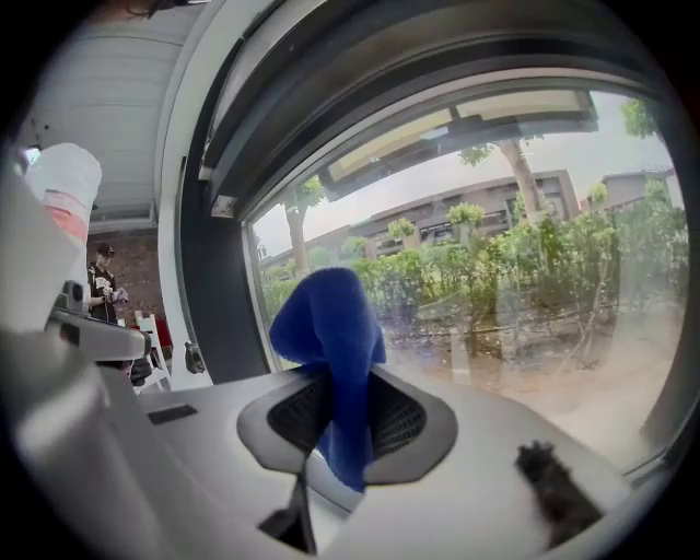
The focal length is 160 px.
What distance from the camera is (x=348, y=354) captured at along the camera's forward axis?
8.7 centimetres

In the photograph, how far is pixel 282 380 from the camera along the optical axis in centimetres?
7.1

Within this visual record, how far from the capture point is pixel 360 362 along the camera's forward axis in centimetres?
8.6

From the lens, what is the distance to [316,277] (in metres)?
0.104

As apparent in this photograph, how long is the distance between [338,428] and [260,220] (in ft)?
1.083

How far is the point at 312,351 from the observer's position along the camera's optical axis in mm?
104

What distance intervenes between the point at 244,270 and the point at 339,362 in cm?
30.0

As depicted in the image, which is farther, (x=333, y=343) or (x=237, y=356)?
(x=237, y=356)

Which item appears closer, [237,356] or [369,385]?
[369,385]

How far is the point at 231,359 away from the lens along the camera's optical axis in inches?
10.22

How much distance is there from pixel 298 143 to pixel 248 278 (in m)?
0.260

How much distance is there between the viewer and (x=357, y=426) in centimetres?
8.0

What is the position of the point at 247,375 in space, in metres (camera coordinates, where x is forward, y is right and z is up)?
(0.279, -0.214, -0.197)

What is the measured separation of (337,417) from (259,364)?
0.980 feet

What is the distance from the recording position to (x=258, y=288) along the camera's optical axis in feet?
1.027

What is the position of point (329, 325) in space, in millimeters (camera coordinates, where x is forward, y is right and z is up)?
(95, -13, -27)

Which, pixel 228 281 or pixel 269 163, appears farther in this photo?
pixel 228 281

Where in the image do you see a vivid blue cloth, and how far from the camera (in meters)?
(326, 357), 0.093 meters
